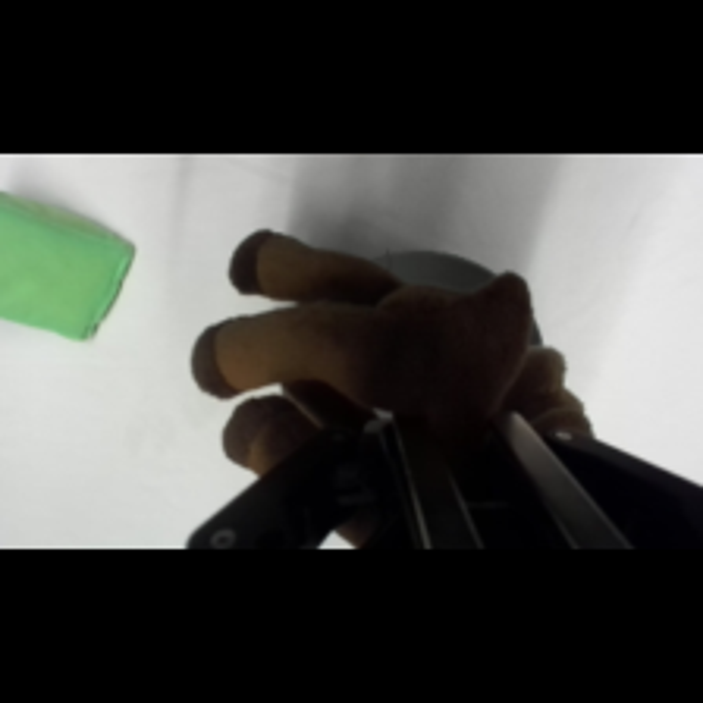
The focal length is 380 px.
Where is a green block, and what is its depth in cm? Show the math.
Location: (61, 271)
Endpoints: (37, 328), (71, 214)
Apparent span = √((71 - 37)² + (328 - 214)²) = 119 px
Actual span ≈ 8.1 cm
Depth = focal length · actual span / apparent span = 380 · 8.1 / 119 = 25.9 cm
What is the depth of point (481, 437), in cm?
10.8
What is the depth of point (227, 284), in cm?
28.4
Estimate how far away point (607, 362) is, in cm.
31.5
